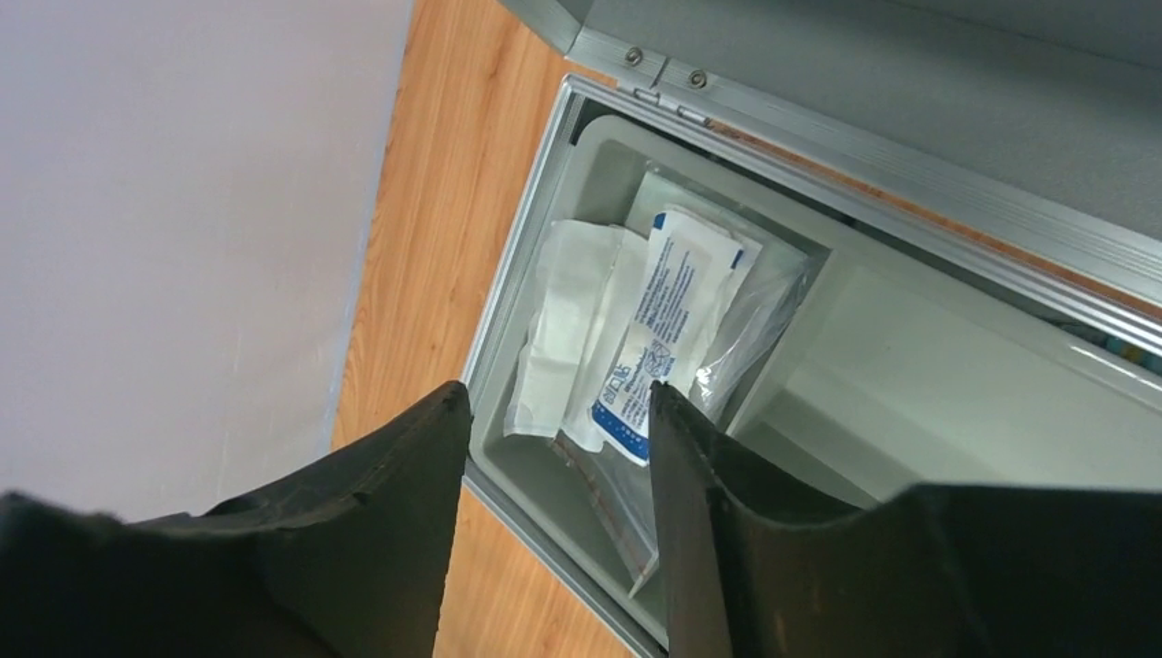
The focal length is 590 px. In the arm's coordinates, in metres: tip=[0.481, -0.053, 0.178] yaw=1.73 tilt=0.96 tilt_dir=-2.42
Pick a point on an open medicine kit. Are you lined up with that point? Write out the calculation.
Open medicine kit: at (514, 273)
Spot straight below the gripper: (672, 361)
Offset right in the picture ≈ -0.049 m
Offset up in the picture ≈ 0.030 m
Picture right, in the arm's axes = (cos(yaw), sin(yaw)) = (cos(1.73), sin(1.73)) = (-0.159, 0.987)
Picture up, in the arm's axes = (-sin(yaw), cos(yaw)) = (-0.987, -0.159)
Move = offset right * picture right + offset up * picture up = -0.049 * (-0.159, 0.987) + 0.030 * (-0.987, -0.159) = (-0.022, -0.053) m
Goal = tip + move = (0.481, -0.053) + (-0.022, -0.053) = (0.459, -0.106) m
Distance to move = sqrt((-0.022)^2 + (-0.053)^2) = 0.057 m
Lined up (within 0.02 m)? 0.057 >= 0.02, so no
